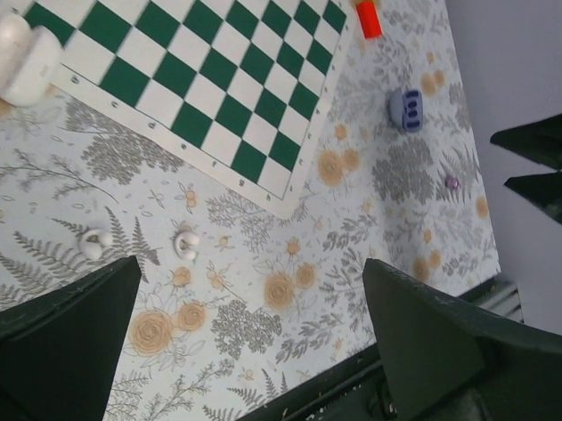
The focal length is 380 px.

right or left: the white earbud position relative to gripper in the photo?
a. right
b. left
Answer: b
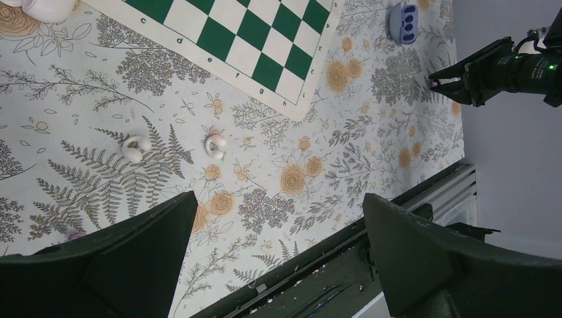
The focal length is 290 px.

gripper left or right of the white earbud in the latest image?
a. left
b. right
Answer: b
